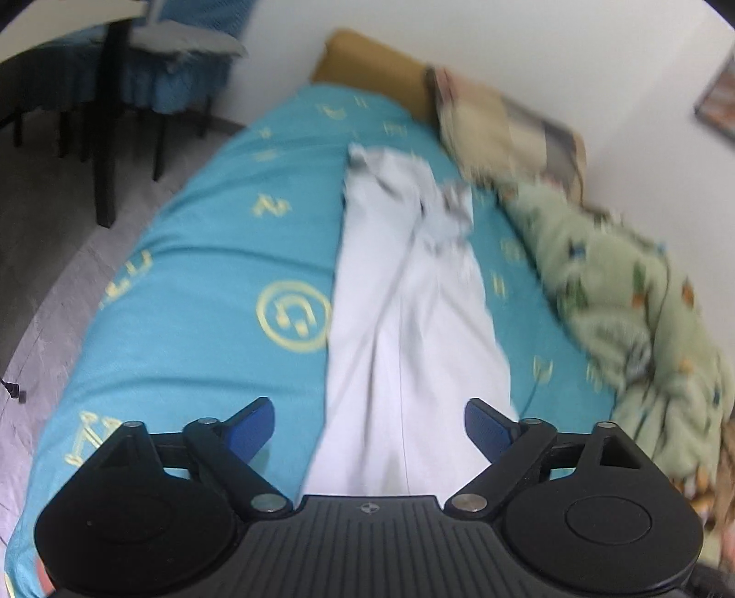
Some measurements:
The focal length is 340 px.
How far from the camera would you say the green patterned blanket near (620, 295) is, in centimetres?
53.6 centimetres
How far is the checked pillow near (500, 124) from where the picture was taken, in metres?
0.871 metres
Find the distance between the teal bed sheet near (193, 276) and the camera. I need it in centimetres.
30.6 centimetres
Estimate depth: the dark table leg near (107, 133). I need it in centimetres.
50.9 centimetres
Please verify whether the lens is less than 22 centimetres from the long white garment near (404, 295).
no
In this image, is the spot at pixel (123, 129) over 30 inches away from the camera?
yes
